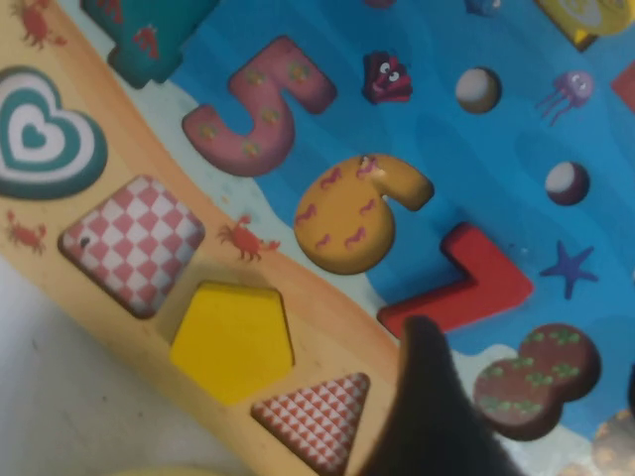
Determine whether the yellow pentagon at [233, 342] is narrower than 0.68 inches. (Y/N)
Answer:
N.
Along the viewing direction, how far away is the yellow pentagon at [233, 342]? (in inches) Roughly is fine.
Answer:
About 7 inches.
